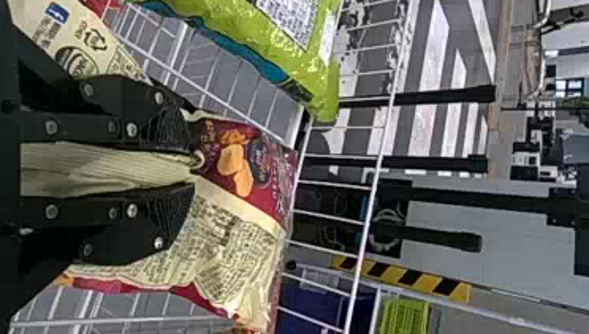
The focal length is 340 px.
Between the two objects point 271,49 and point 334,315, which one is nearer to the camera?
point 271,49

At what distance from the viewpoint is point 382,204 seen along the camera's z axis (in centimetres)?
203.4

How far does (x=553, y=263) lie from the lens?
150.3 cm

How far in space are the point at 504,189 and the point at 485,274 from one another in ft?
1.415

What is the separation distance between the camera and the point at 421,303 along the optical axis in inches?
58.89

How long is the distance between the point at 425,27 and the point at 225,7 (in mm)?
3484

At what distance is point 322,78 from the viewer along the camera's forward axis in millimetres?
271

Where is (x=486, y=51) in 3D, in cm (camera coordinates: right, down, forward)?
(311.8, -187.4, 541.8)

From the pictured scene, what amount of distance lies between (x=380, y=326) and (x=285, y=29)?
1.606 m

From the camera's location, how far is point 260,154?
0.233 meters

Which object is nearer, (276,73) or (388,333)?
(276,73)

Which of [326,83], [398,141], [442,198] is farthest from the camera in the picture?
[398,141]

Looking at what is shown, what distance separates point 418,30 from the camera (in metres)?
3.083

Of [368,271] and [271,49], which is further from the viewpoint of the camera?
[368,271]

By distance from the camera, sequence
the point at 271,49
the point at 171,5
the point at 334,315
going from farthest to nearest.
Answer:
the point at 334,315 → the point at 271,49 → the point at 171,5

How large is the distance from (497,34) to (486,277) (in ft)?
18.260

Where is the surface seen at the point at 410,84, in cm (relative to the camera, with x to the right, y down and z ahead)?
(102.2, -72.2, 297.2)

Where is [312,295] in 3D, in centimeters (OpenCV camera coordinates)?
(9.0, 62.3, 166.2)

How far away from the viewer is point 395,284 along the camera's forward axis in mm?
1812

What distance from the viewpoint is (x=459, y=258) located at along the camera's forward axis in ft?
5.702

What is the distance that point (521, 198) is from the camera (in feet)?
3.186

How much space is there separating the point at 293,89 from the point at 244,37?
66 millimetres

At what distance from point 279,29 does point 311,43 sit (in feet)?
0.110
